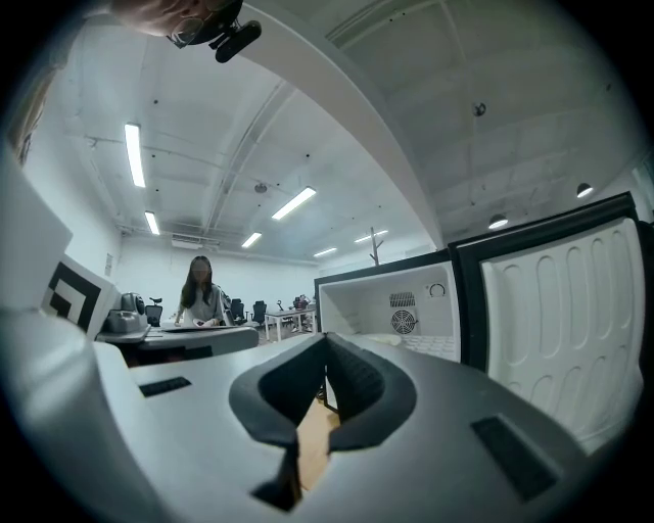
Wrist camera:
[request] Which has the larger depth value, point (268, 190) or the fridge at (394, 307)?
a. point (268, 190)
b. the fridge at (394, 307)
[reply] a.
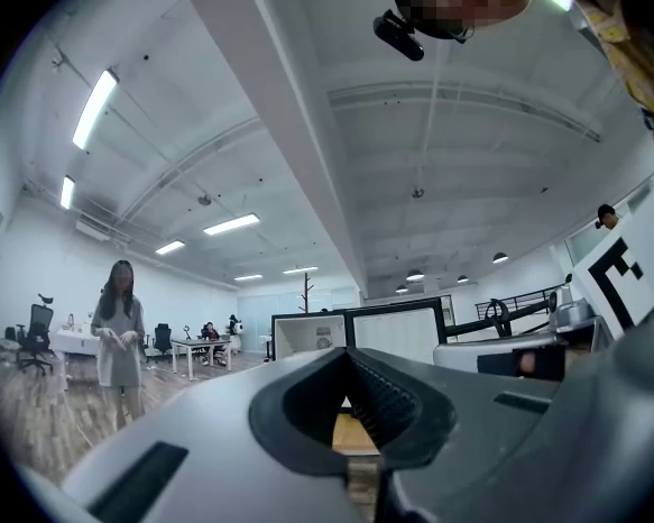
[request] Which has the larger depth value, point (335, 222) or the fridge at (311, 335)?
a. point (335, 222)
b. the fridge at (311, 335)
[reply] a.
